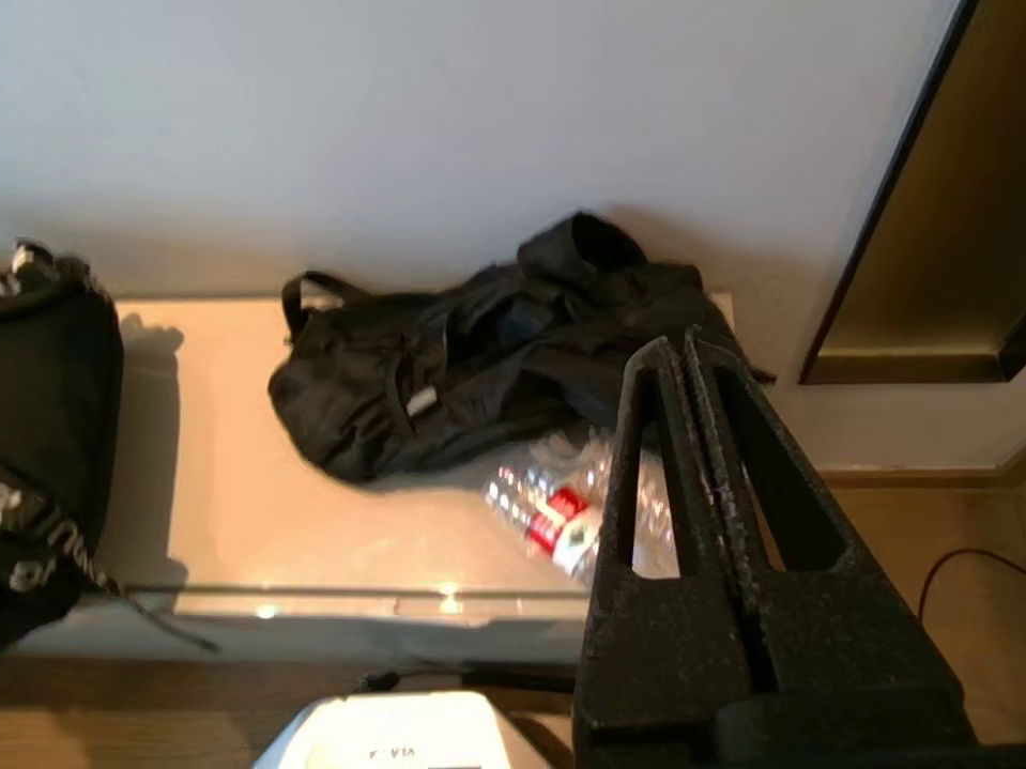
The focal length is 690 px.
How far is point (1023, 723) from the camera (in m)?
1.22
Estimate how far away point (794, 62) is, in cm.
51.4
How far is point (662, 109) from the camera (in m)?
0.56
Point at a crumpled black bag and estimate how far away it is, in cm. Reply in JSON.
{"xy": [475, 352], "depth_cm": 69.1}
